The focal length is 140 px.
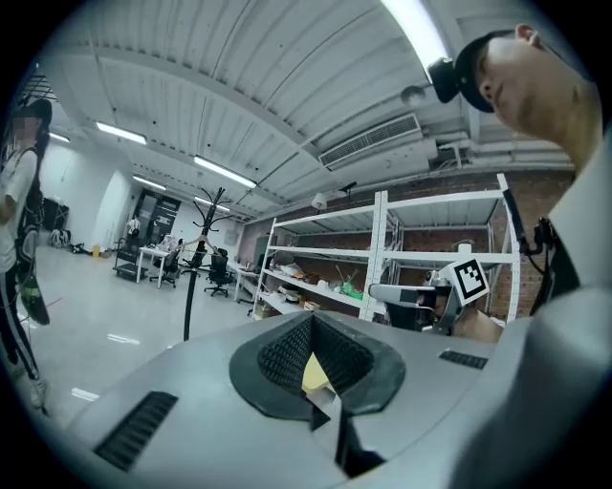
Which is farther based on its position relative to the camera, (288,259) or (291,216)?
(291,216)

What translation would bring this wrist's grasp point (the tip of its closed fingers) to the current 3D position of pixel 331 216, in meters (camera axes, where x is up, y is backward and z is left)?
(0.369, -1.543, -0.263)

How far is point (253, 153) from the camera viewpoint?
2184 mm

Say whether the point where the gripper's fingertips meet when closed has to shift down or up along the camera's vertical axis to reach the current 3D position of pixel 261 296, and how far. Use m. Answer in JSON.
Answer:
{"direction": "down", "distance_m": 0.837}

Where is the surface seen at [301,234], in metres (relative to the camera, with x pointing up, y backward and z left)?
(0.184, -2.964, 0.130)

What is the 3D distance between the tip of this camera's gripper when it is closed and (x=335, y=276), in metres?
2.10

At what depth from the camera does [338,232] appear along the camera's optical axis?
2.28 metres

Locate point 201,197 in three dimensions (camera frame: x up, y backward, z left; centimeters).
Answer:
(153.6, -404.2, 353.9)

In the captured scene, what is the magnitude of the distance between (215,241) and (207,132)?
4.62 meters

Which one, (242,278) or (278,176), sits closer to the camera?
(278,176)

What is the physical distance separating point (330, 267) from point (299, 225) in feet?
2.73

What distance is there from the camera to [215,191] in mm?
4076

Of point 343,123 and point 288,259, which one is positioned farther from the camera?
point 288,259

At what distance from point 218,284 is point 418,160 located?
4.57 m

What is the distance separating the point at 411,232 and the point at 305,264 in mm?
1812

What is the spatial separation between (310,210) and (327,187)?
0.61 metres

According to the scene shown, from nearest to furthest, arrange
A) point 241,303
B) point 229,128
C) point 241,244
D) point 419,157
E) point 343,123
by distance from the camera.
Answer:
1. point 419,157
2. point 343,123
3. point 229,128
4. point 241,303
5. point 241,244

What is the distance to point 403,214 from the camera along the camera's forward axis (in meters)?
1.19

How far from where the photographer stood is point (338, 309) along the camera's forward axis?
6.286 ft

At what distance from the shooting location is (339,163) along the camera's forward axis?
178.3 cm

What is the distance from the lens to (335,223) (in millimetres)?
1905

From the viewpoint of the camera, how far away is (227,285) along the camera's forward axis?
434.2cm

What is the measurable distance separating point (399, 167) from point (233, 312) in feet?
12.03

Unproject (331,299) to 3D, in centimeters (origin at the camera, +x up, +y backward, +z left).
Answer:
(-83.5, -205.1, -34.6)

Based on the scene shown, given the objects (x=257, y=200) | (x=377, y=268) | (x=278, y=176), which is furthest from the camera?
(x=257, y=200)

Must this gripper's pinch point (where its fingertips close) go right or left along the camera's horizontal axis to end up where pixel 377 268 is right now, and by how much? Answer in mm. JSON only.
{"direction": "right", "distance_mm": 532}

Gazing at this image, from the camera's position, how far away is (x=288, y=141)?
63.37 inches
